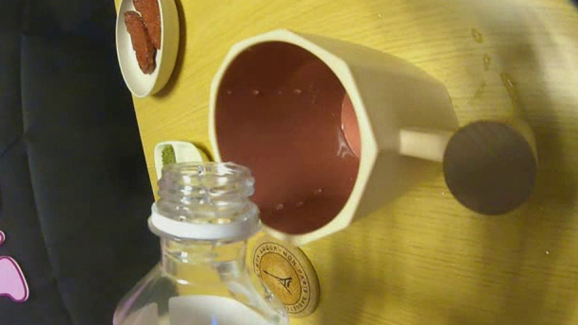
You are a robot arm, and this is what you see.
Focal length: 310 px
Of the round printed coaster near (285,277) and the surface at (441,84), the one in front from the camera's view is the surface at (441,84).
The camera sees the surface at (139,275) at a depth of 54.9cm.
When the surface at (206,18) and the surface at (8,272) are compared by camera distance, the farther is the surface at (8,272).
